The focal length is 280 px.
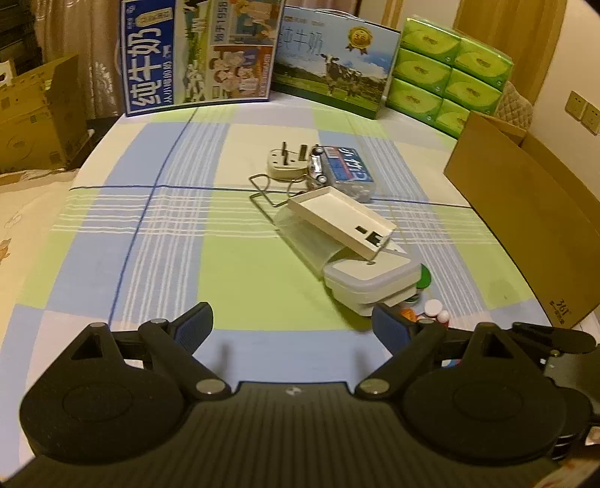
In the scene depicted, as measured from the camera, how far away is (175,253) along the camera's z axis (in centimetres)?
24.1

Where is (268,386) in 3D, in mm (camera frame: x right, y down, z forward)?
(-6, 36, 60)

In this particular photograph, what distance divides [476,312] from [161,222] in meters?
0.34

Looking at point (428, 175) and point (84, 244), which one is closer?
point (84, 244)

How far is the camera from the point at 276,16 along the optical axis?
0.37 m

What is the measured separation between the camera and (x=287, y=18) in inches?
17.01

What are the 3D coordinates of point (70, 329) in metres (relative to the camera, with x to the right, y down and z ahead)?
(-0.183, 0.075, 0.167)

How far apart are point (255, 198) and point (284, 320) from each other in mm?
150

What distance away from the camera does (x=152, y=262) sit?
0.23 meters

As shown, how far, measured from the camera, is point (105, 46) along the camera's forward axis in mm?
980

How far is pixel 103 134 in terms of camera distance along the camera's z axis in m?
1.14

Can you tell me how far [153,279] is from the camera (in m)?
0.22

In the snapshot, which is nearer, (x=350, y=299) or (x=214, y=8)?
(x=350, y=299)

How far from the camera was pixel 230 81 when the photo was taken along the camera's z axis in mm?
446

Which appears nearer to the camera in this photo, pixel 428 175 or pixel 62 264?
pixel 62 264

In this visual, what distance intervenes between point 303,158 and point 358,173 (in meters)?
0.07

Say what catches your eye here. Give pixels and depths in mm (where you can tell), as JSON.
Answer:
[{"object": "open cardboard box", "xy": [525, 210], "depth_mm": 276}, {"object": "blue packet", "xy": [347, 167], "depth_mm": 326}, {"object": "clear lidded box", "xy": [371, 280]}, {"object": "toy car", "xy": [315, 167], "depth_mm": 314}, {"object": "plug", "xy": [283, 163], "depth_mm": 328}]

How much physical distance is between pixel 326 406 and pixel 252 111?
49.7 cm
